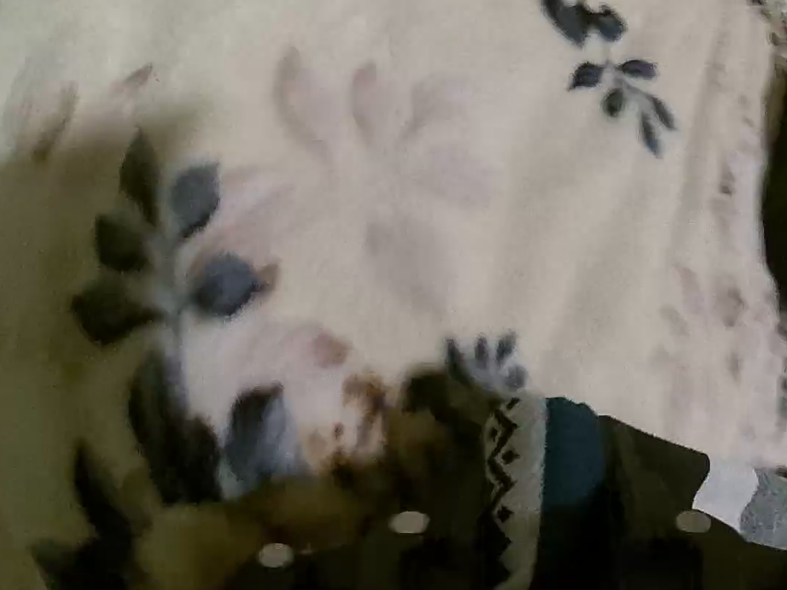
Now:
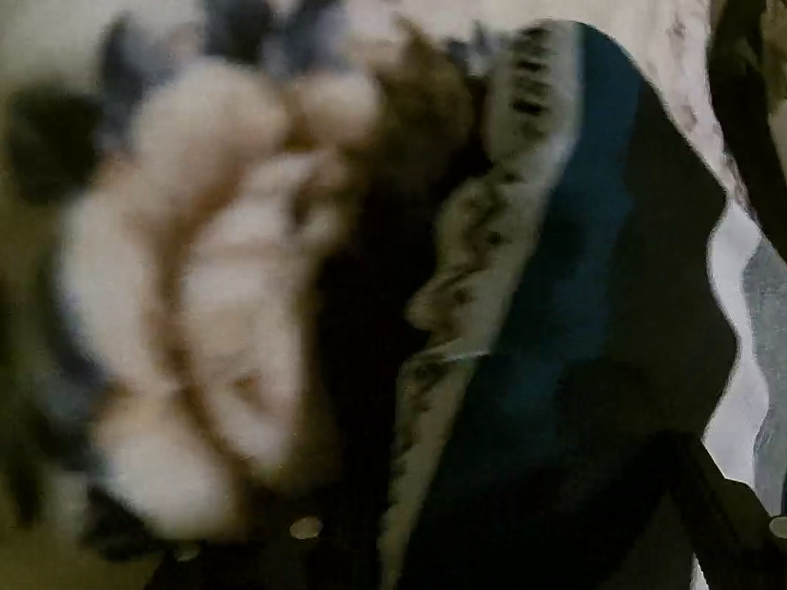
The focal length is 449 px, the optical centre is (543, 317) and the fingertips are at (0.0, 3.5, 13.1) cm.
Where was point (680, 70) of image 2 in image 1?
[727, 245]
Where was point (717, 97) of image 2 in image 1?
[773, 251]
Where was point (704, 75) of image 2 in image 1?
[758, 230]
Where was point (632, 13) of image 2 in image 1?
[662, 206]
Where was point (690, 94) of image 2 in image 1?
[738, 269]
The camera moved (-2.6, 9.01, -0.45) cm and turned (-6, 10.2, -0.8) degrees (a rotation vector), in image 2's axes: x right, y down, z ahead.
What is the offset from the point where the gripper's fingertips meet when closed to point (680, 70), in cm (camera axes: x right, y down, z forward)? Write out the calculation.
Same point in image 1: (727, 245)
Lens distortion: too large to triangulate
Estimated depth ≈ 23.2 cm
Right of the camera ≈ 8.3 cm
Down from the camera ≈ -14.9 cm
From the fingertips = (right, down, depth) − fingertips = (8.3, -14.9, 23.2) − (0.0, 3.5, 13.1) = (8.3, -18.4, 10.1) cm
Between the fingers? no
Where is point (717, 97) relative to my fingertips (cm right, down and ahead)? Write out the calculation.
Same point in image 1: (773, 251)
Lens distortion: too large to triangulate
Estimated depth ≈ 27.3 cm
Right of the camera ≈ 12.3 cm
Down from the camera ≈ -15.6 cm
From the fingertips = (right, down, depth) − fingertips = (12.3, -15.6, 27.3) − (0.0, 3.5, 13.1) = (12.3, -19.1, 14.2) cm
Between the fingers? no
